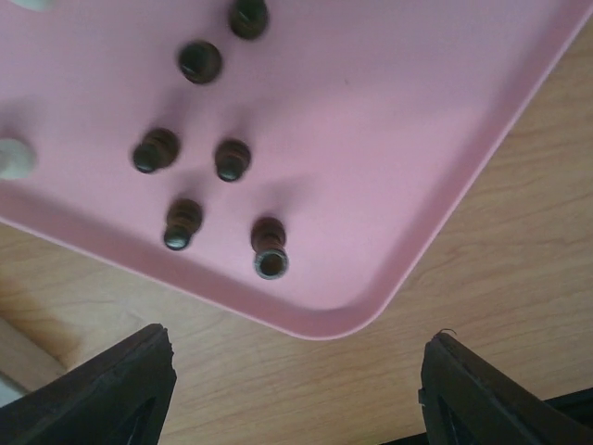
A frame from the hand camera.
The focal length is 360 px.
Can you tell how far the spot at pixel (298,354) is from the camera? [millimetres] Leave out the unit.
198
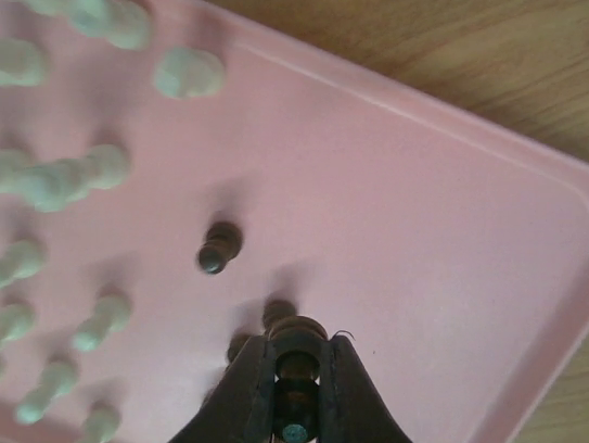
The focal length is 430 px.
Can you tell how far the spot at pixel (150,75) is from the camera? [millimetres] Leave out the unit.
163
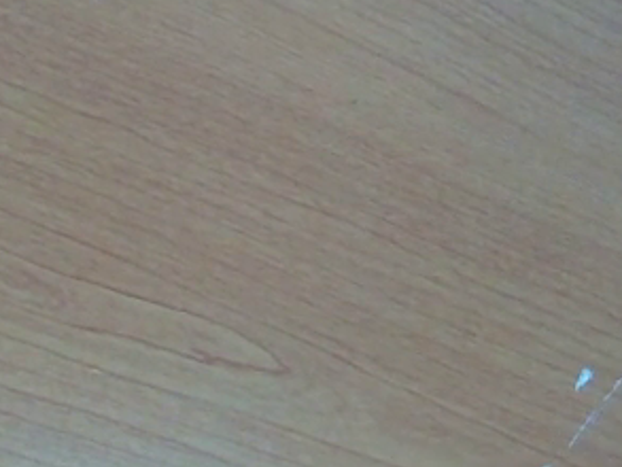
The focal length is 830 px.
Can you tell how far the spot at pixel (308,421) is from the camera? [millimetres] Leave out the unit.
272
